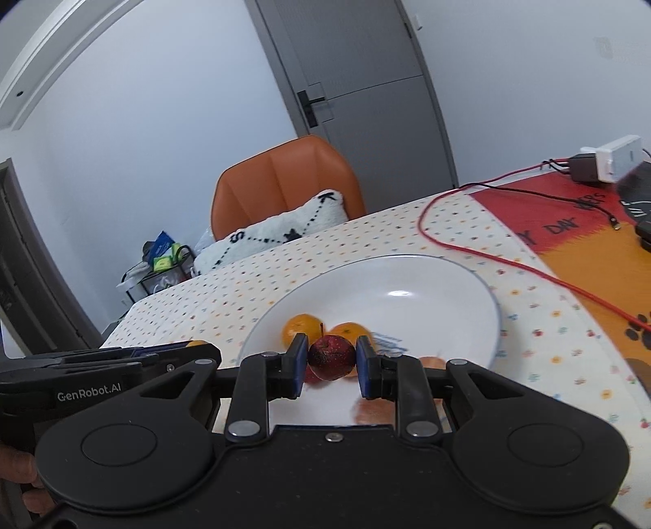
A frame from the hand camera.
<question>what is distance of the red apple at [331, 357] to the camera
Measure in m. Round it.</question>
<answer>0.12 m.</answer>
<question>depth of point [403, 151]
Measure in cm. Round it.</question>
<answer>176 cm.</answer>
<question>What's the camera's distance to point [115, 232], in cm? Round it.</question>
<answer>195 cm.</answer>
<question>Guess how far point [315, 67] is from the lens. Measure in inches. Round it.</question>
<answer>59 in.</answer>
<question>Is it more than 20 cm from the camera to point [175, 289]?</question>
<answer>Yep.</answer>
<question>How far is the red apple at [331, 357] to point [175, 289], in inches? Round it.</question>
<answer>22 in.</answer>
